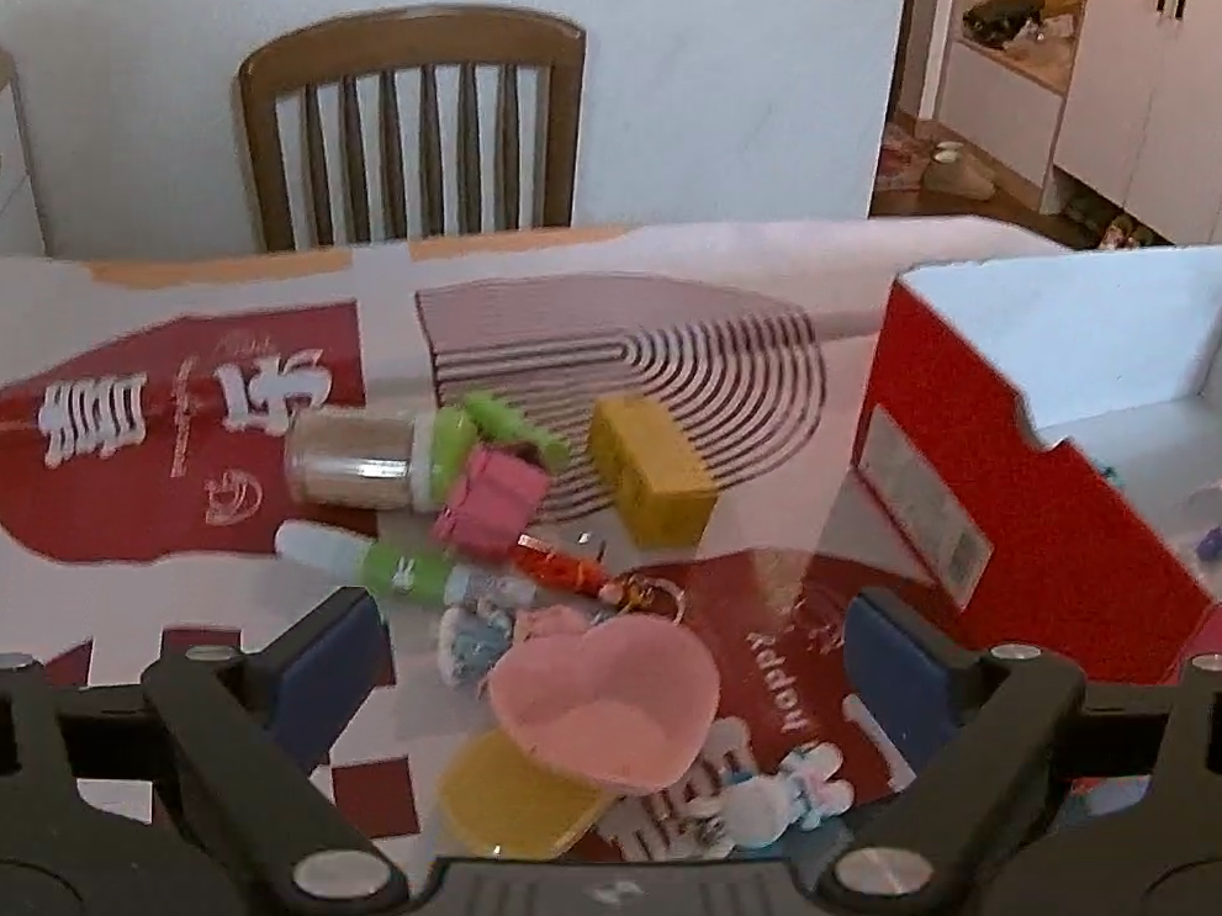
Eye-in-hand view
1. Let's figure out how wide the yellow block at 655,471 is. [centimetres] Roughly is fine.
Approximately 4 cm.
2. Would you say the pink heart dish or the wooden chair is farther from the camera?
The wooden chair.
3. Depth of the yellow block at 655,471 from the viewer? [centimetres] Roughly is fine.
Approximately 39 cm.
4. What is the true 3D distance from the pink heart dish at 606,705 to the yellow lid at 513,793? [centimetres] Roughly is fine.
Approximately 4 cm.
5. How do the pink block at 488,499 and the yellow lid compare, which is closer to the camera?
The yellow lid.
